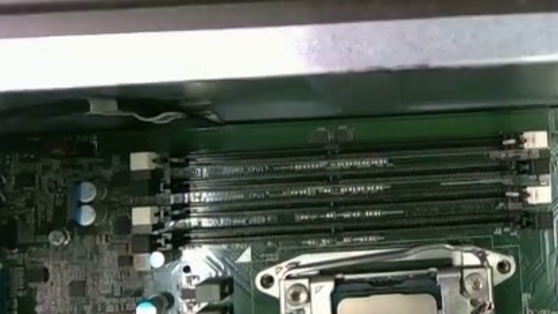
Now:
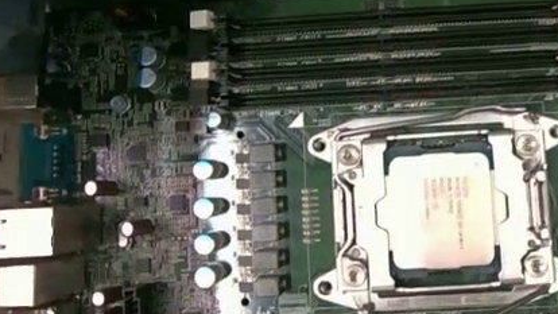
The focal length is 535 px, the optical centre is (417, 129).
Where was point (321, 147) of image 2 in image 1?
[269, 283]
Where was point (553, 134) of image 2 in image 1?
[501, 269]
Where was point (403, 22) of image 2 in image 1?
[352, 156]
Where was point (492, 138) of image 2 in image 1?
[440, 277]
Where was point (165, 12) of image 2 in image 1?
[106, 141]
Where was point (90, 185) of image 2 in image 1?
out of view
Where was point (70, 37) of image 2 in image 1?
[5, 165]
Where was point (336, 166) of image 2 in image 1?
[284, 305]
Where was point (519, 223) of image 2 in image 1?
out of view
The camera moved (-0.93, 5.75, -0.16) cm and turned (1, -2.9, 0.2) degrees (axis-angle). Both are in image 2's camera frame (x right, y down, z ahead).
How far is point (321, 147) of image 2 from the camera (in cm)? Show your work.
Match in image 1: (269, 283)
Lens distortion: small
With the camera's turn undone = (269, 283) rotated by (-1, 2.9, -0.2) degrees = (298, 292)
Disparity in y = 292 - 147 = 145 px
Pixels from centre = 292 - 129 = 163 px
Depth = (focal length × move down - pixels from centre × move ahead) / disparity = (535 × 5.75 - 163 × (-0.16)) / 145 = (3076.25 - (-26.08)) / 145 = 3102.33 / 145 = 21.4 cm
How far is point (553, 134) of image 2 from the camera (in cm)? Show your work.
Match in image 1: (501, 269)
Lens distortion: small
With the camera's turn undone = (501, 269) rotated by (-1, 2.9, -0.2) degrees = (530, 280)
Disparity in y = 280 - 134 = 146 px
Pixels from centre = 280 - 129 = 151 px
Depth = (focal length × move down - pixels from centre × move ahead) / disparity = (535 × 5.75 - 151 × (-0.16)) / 146 = (3076.25 - (-24.16)) / 146 = 3100.41 / 146 = 21.2 cm
